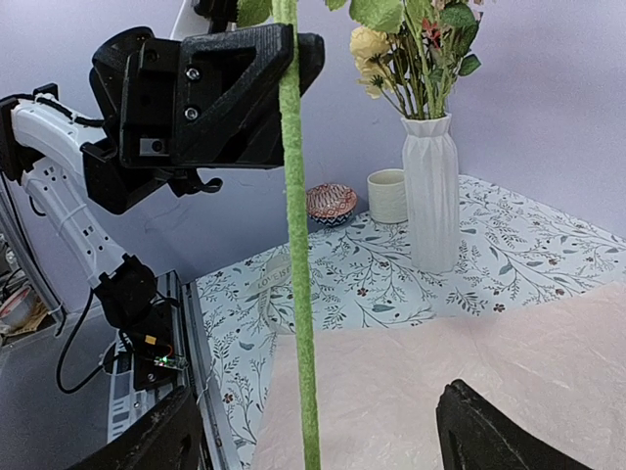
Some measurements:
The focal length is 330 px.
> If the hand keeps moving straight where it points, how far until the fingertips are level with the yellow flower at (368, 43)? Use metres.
about 0.401 metres
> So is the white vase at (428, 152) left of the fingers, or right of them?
right
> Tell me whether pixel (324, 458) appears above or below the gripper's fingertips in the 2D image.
below
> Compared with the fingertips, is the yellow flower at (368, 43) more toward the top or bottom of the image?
top
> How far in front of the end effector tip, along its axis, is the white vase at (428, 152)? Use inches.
about 13.9 inches
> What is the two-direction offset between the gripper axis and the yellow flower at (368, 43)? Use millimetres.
72 millimetres to the right, then 150 millimetres up
